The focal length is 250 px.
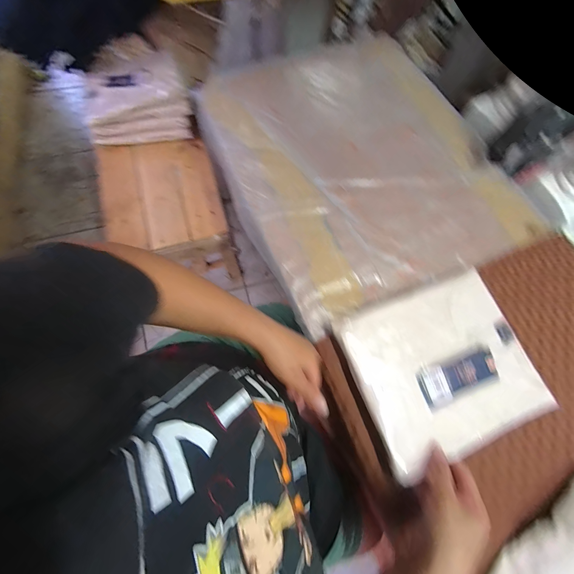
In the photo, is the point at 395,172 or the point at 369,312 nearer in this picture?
the point at 369,312

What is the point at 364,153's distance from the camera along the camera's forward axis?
0.494 m

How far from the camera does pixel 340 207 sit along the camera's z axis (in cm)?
45.6

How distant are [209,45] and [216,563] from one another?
1.215m

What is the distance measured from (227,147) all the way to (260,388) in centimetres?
43.8

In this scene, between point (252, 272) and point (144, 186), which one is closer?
point (144, 186)

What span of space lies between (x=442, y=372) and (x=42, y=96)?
1938 millimetres

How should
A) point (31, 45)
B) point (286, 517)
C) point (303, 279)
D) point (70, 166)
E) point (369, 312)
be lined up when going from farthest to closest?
point (70, 166) > point (31, 45) > point (303, 279) > point (369, 312) > point (286, 517)

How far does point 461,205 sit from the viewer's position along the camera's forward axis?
45.6 cm

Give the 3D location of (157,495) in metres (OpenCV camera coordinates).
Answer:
(-0.075, 0.120, 0.146)

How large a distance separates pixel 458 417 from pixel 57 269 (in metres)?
0.474

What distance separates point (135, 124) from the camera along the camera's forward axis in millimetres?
676

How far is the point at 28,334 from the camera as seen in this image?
21.5cm

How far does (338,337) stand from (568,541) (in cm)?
35.4

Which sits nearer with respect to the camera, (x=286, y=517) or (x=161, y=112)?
(x=286, y=517)

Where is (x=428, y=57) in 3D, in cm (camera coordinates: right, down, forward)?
(76.4, -123.9, 136.2)

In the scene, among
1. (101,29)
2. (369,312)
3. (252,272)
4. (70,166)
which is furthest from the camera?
(70,166)

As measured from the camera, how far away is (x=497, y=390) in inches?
13.93

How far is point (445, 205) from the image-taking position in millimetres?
457

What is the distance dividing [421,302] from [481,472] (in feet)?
0.801

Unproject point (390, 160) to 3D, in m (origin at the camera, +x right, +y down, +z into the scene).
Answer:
(0.200, -0.244, 0.486)

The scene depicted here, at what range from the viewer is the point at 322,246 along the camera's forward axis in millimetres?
427

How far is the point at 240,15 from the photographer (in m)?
0.905
